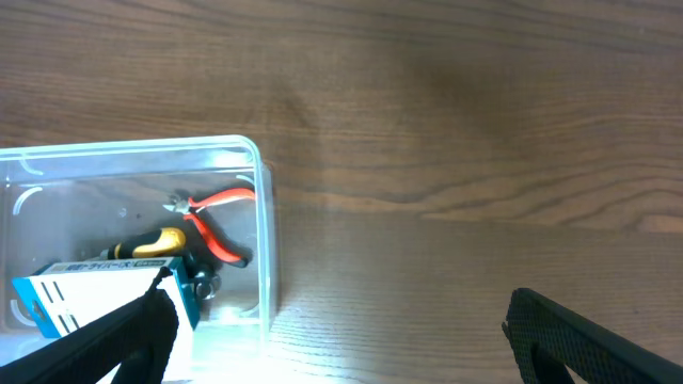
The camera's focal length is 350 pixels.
**Question:** How far to the side of the end effector does the container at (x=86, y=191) lie?
**Answer:** Left by 27.6cm

**Question:** What advance is still needed to bring the fingertips level with the container?
**Answer:** 26.6cm

**Question:** The pliers left of the gripper? Answer yes or no.
**Answer:** Yes

